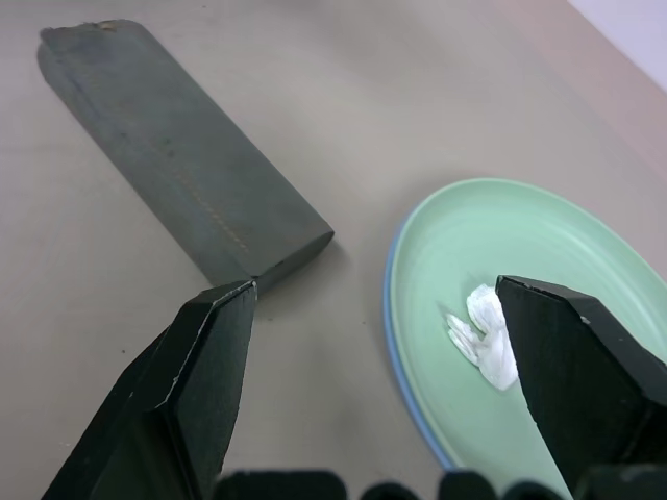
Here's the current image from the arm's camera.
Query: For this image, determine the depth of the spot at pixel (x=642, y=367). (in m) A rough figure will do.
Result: 0.06 m
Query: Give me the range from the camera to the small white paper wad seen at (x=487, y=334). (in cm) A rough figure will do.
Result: 21 cm
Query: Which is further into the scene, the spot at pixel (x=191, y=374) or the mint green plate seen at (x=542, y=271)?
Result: the mint green plate seen at (x=542, y=271)
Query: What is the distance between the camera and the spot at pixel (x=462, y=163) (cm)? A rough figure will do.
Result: 30 cm
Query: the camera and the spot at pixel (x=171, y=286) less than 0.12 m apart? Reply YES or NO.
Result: NO
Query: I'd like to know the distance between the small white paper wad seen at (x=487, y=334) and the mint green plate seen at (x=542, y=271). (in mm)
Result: 75 mm
